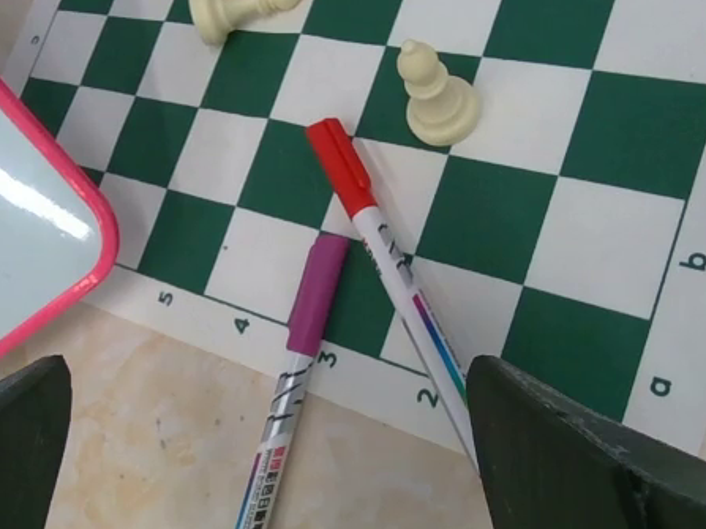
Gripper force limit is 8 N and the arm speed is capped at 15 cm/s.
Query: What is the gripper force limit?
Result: The gripper force limit is 8 N.
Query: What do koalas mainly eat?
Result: Eucalyptus leaves.
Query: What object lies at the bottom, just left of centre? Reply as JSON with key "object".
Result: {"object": "marker"}
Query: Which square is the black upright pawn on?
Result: The upright pawn is cream, not black.
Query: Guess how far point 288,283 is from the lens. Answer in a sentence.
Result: The camera is separated from point 288,283 by 24.9 centimeters.
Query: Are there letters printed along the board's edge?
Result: Yes, a and b.
